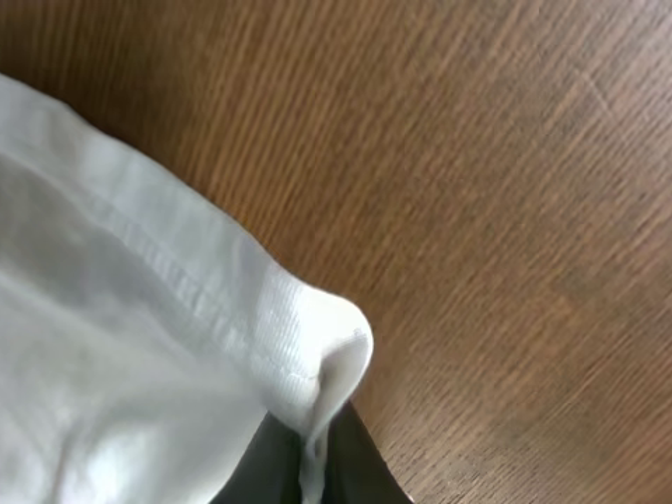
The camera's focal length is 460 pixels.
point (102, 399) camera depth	16 cm
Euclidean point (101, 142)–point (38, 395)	11 cm
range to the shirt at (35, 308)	15 cm
